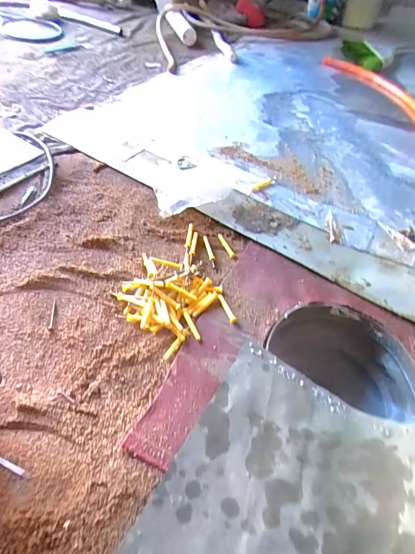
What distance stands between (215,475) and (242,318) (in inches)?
9.03

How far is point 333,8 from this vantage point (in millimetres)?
1444

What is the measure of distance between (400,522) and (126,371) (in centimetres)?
36.9

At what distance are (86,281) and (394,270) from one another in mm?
553

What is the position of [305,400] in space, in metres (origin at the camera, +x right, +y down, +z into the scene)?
(0.137, 0.172, 0.460)

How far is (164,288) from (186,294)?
0.037 meters

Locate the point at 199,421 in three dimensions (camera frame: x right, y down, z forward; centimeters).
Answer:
(-1.1, 18.8, 42.9)

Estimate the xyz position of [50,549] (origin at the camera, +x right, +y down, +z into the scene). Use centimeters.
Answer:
(-16.2, 28.2, 34.1)

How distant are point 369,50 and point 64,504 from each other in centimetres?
156.6

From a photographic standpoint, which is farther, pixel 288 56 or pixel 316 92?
pixel 288 56

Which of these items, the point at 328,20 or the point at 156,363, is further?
the point at 328,20

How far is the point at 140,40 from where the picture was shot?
50.02 inches

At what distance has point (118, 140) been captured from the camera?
826mm

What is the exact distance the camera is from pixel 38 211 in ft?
2.153

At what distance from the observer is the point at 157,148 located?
2.745ft

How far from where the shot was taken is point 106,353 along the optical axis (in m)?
0.485

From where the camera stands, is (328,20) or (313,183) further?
(328,20)

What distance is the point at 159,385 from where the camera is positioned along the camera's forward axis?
460mm

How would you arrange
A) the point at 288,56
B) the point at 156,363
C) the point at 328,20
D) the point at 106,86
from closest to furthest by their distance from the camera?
the point at 156,363 < the point at 106,86 < the point at 288,56 < the point at 328,20

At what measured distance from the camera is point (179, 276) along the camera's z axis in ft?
1.834

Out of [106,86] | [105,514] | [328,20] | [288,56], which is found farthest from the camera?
[328,20]

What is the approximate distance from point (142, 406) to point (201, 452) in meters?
0.097

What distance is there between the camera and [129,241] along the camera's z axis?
0.625 meters
